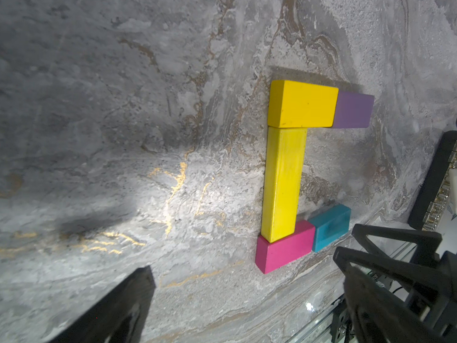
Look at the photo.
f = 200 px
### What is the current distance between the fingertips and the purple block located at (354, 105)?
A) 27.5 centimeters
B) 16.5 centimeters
B) 16.5 centimeters

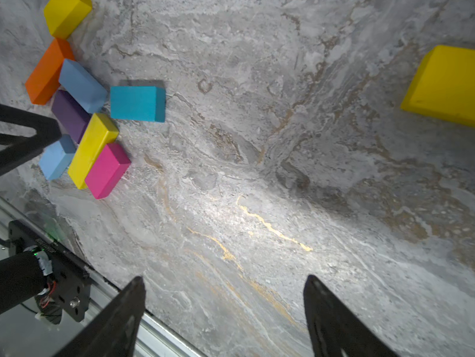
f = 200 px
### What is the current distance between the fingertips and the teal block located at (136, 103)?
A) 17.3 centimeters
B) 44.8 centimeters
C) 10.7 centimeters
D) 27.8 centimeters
A) 17.3 centimeters

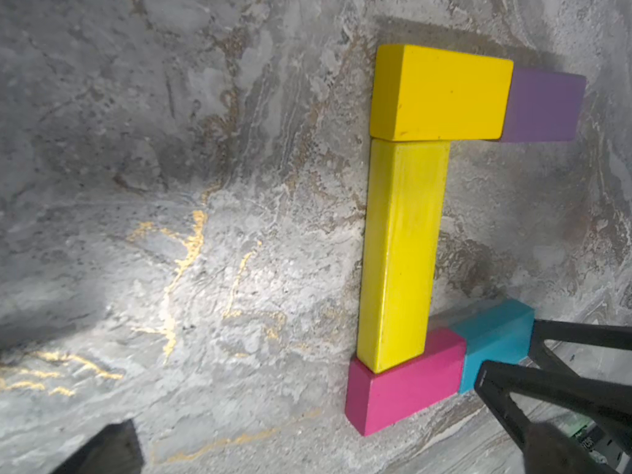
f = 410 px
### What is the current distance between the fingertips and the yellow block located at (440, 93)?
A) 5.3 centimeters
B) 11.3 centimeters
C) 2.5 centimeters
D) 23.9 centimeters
B) 11.3 centimeters

